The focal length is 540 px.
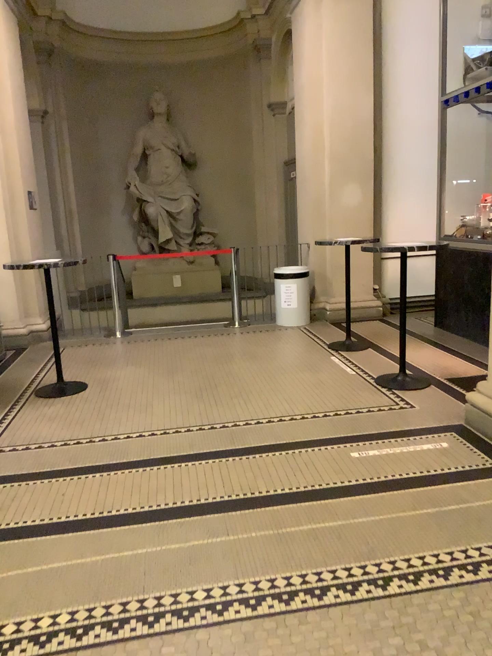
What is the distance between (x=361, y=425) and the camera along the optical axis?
3578 millimetres

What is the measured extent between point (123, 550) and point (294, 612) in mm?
820

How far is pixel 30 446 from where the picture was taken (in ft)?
11.5

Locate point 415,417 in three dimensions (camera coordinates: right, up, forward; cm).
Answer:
(114, -65, 365)

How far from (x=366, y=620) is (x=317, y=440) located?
5.02 feet

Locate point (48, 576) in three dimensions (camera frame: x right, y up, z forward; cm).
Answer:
(-79, -103, 220)

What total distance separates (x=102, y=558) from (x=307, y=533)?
89 centimetres

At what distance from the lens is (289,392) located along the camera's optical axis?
14.1 feet

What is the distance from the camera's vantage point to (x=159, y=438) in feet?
11.7

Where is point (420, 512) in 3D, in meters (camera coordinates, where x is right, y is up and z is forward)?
(0.82, -0.89, 2.53)

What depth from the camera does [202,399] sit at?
4.21 meters

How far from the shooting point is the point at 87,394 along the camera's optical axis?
4441mm

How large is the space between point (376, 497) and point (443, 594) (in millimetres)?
721

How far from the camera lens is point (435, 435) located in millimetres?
3361

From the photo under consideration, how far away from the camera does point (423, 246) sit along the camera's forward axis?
13.8ft

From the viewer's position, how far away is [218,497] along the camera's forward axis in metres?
2.75

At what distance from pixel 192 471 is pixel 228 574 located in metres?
0.94
